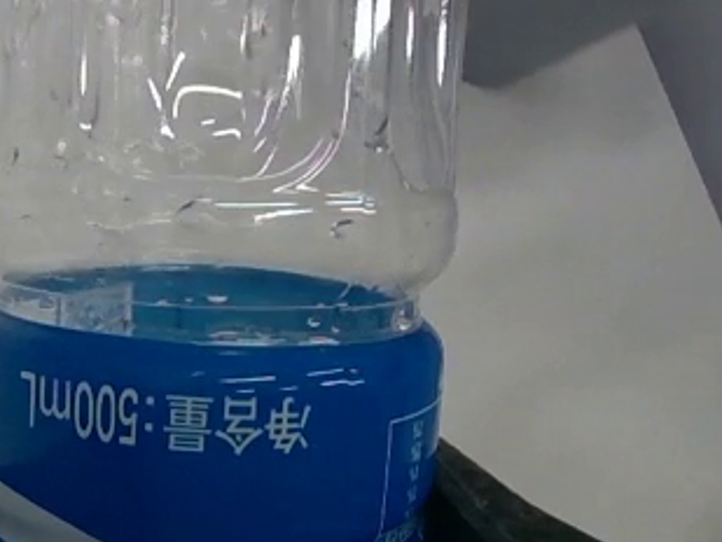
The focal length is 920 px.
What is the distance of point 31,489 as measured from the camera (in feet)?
0.303

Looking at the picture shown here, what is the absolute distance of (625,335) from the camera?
582 mm

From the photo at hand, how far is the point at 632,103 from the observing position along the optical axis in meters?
0.707

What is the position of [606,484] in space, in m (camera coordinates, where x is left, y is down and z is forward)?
(-0.133, 0.118, 0.513)

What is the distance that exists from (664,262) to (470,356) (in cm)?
24.5

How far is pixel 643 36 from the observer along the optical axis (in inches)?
31.04

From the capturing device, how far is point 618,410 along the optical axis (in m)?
0.547

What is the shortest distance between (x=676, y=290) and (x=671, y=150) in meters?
0.128

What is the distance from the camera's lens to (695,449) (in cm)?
59.6

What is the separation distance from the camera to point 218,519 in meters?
0.089

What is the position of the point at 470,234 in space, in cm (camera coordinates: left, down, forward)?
(-5.7, -1.9, 50.5)

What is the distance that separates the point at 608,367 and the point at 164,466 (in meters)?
0.497

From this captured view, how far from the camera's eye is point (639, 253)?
63.4 centimetres

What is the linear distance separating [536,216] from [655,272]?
12.9 cm

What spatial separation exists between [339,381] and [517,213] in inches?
18.25

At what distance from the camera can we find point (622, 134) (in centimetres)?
67.9

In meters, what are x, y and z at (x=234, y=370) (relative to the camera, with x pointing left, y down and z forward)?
(0.013, 0.010, 0.089)

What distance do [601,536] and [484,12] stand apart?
0.912 feet
